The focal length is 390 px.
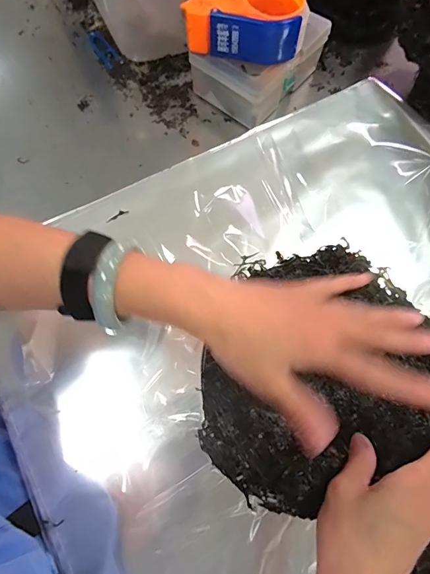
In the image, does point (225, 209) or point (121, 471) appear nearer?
point (225, 209)

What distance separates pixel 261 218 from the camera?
0.488m

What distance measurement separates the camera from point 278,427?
1.055 ft

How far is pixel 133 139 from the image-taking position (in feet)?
1.849

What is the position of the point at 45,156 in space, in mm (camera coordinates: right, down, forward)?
(-237, -183, 547)

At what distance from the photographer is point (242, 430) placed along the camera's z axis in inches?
12.49

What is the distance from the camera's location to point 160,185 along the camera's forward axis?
50.1 centimetres

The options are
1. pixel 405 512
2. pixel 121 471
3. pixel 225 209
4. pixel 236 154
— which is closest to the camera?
pixel 405 512

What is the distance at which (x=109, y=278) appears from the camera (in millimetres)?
285

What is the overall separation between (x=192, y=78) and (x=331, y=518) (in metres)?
0.595

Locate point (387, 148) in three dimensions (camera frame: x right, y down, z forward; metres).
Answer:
(0.229, -0.185, 0.507)

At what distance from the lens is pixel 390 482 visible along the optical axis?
262 mm

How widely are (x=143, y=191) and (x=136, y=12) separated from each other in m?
0.292

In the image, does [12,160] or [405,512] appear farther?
[12,160]

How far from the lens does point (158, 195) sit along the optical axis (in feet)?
1.627

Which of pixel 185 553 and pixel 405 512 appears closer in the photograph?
pixel 405 512

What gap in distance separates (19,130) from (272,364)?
505 millimetres

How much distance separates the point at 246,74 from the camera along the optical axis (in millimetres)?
520

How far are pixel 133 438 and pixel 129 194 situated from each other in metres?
0.341

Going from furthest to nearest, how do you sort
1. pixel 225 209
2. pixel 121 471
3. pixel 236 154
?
pixel 121 471
pixel 236 154
pixel 225 209

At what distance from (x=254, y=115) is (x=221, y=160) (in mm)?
107

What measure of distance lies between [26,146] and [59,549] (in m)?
0.484

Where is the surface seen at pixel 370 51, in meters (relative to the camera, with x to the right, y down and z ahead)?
(0.263, -0.398, 0.637)
